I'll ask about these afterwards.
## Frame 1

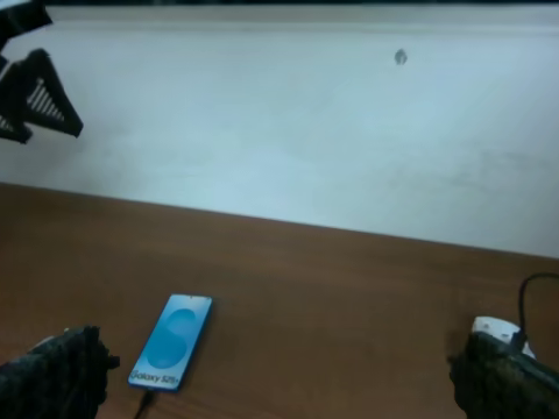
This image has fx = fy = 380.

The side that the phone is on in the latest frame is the left.
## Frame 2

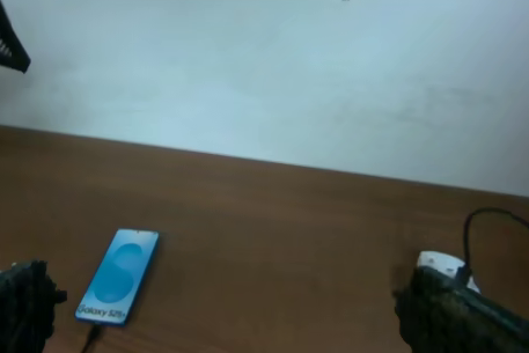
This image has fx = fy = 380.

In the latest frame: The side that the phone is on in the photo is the left.
